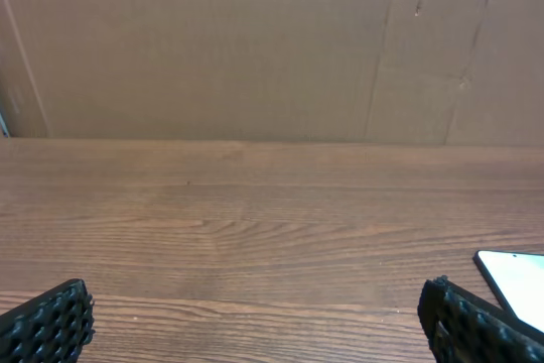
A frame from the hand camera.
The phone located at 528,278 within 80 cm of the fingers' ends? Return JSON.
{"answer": true}

